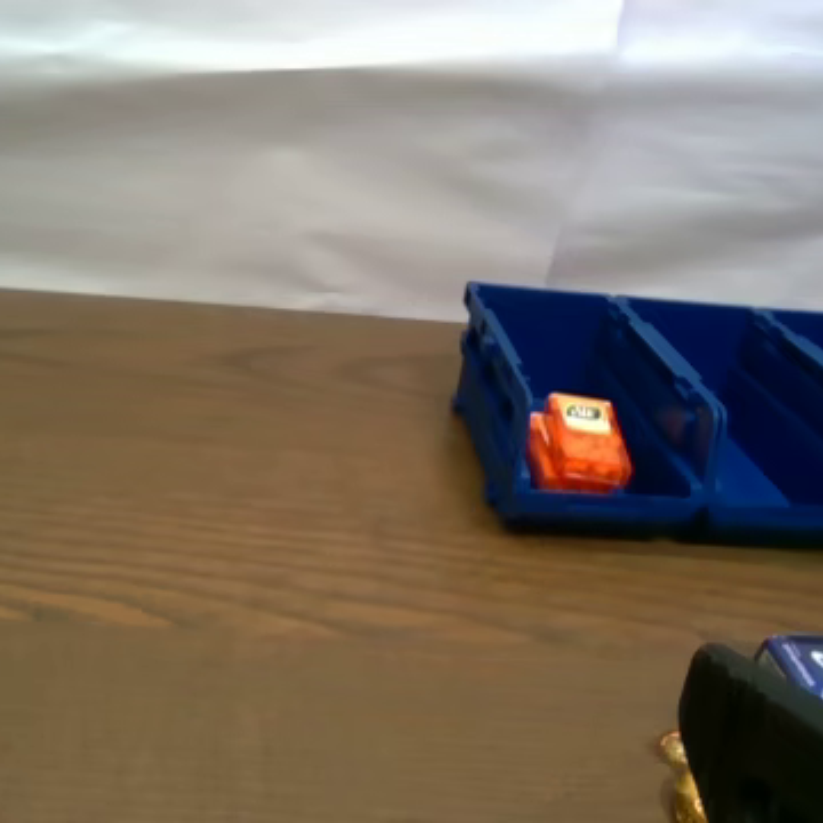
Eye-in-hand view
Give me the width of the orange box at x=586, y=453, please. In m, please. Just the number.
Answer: 0.041
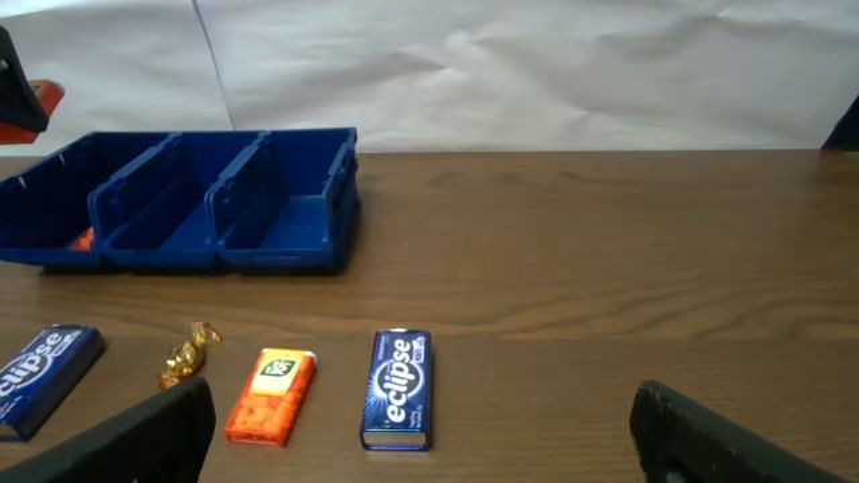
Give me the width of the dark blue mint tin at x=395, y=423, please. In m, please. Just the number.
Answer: 0.037
